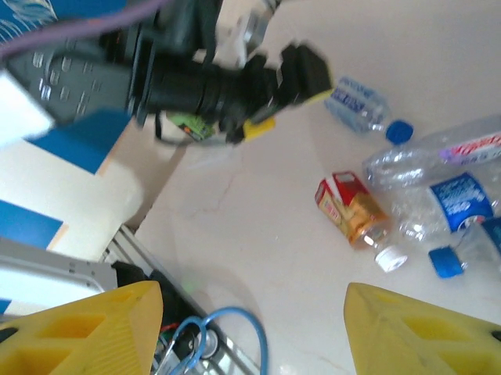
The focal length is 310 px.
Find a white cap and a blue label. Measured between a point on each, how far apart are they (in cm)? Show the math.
White cap: at (390, 258), depth ≈ 33.8 cm
Blue label: at (465, 203), depth ≈ 30.6 cm
Difference across the image ≈ 8.7 cm
Depth difference = 33.8 − 30.6 = 3.2 cm
Total distance = √(difference across the image² + depth difference²) = √(8.7² + 3.2²) = 9.3 cm
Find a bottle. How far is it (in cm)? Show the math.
Pixel: (354, 103)
Edge pixels: (357, 132), (383, 97)
Apparent size = √((383 − 357)² + (132 − 97)²) = 44 px
Real size ≈ 6.3 cm
Distance = focal length × real size / apparent size = 310 × 6.3 / 44 = 44.4 cm
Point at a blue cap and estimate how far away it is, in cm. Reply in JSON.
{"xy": [446, 262], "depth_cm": 30.6}
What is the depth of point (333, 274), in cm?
40.8
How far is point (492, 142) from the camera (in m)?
0.320
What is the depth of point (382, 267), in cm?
34.5
